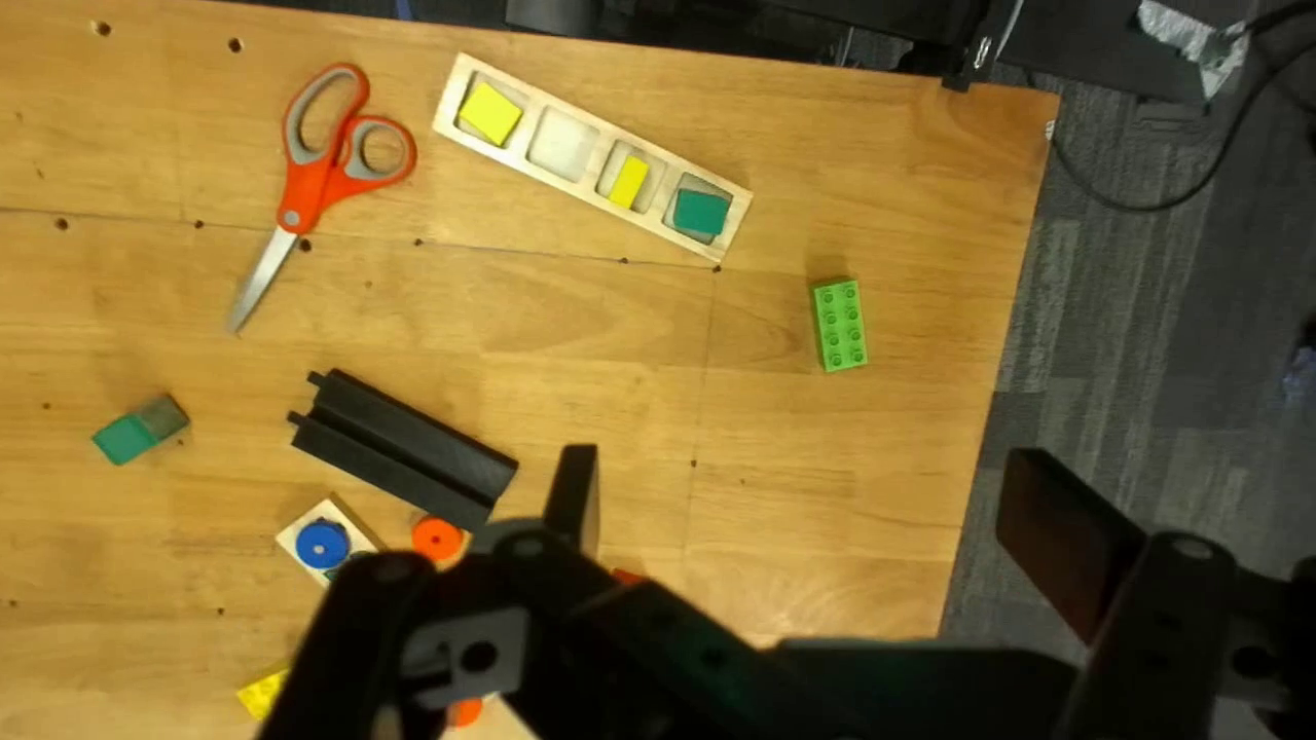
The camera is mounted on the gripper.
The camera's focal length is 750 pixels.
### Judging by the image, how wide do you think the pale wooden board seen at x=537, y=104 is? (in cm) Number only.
5.5

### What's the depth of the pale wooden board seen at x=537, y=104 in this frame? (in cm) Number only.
50.6

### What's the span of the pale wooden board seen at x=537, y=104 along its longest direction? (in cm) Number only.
21.9

